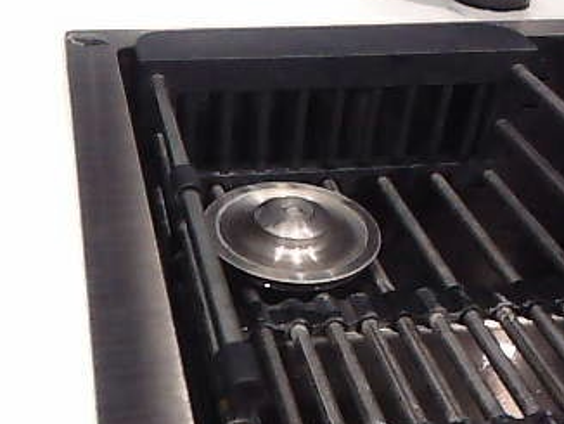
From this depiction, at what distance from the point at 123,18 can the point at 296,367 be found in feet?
0.770

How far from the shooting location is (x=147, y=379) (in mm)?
206

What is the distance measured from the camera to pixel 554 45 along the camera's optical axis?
46.2 cm

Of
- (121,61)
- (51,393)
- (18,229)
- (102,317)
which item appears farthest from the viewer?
(121,61)

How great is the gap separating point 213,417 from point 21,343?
6.1 cm

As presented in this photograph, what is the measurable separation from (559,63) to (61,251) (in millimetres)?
327

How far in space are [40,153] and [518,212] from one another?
254 mm

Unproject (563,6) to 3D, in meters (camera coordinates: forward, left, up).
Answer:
(0.527, -0.178, 0.130)

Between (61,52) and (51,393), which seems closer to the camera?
(51,393)

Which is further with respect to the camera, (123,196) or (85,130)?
(85,130)

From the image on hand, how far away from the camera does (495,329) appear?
1.177 ft

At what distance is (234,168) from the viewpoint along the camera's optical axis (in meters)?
0.432

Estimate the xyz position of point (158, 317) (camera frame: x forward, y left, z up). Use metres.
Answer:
(0.228, 0.036, -0.031)

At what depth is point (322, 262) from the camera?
35.9 cm

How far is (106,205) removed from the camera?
0.278m

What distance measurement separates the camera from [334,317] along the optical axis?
0.343 m

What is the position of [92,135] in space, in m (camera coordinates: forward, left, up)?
(0.321, 0.077, 0.031)

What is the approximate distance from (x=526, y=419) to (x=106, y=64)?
0.244 m

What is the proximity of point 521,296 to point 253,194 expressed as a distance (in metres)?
0.138

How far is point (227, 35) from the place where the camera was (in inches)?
16.37

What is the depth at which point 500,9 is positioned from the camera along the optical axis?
1.654 ft

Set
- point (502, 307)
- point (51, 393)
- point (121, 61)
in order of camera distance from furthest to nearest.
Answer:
point (121, 61) → point (502, 307) → point (51, 393)

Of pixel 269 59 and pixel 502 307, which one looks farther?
pixel 269 59
